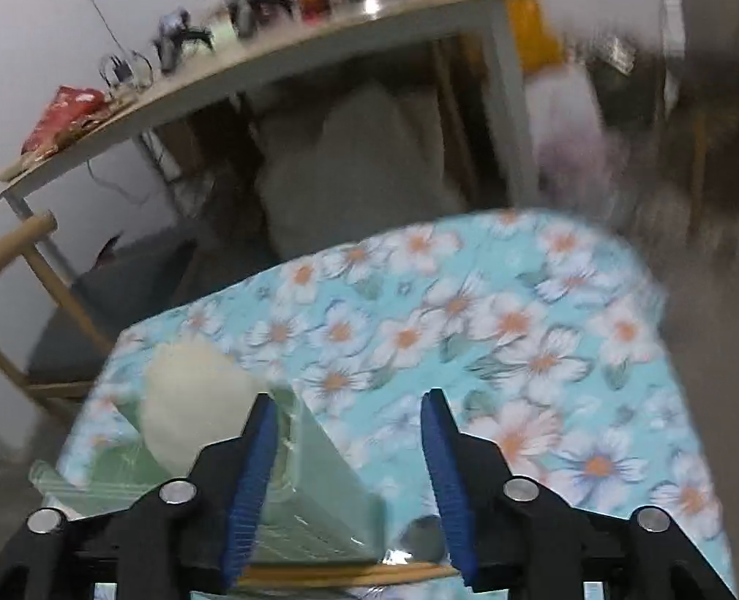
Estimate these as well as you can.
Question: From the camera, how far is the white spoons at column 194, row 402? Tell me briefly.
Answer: It's about 18.7 centimetres away.

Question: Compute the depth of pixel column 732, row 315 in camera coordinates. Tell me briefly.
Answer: Looks like 78.7 centimetres.

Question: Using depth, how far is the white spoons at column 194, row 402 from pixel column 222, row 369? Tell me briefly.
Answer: Somewhere around 2.1 centimetres.

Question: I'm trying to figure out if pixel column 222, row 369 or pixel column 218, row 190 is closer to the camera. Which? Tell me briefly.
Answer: Pixel column 222, row 369 is closer to the camera.

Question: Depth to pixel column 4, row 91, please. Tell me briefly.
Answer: I'd say 119.6 centimetres.

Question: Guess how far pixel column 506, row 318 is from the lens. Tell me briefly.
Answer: It's roughly 36.1 centimetres from the lens.

